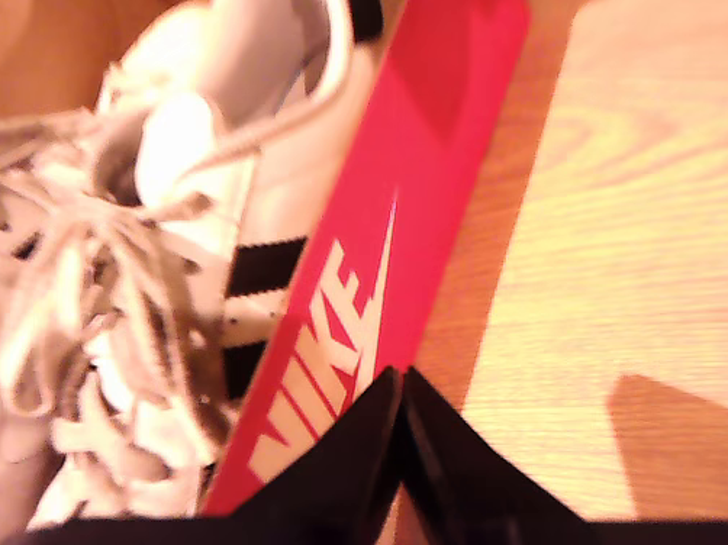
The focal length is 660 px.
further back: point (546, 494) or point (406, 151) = Point (406, 151)
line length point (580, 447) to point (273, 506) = 5.7 inches
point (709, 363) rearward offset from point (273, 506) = 4.4 inches
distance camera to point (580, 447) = 7.9 inches
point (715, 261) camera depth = 8.1 inches
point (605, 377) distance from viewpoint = 8.2 inches
